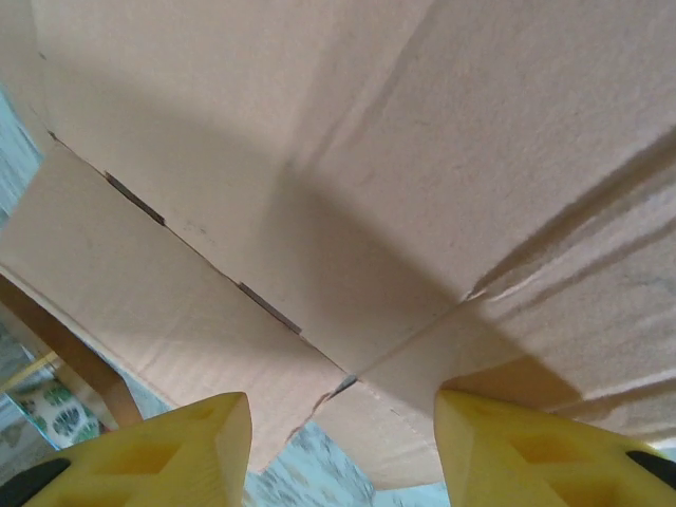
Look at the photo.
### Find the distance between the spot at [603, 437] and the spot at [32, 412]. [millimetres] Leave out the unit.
465

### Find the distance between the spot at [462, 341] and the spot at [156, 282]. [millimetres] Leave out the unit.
92

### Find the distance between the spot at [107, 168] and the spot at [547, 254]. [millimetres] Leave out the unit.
127

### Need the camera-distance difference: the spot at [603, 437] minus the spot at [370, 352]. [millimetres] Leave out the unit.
-33

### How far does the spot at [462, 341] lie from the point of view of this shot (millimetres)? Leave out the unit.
80

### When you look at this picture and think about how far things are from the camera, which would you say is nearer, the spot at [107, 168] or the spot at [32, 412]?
spot at [107, 168]

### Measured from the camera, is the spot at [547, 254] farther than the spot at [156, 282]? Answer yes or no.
no

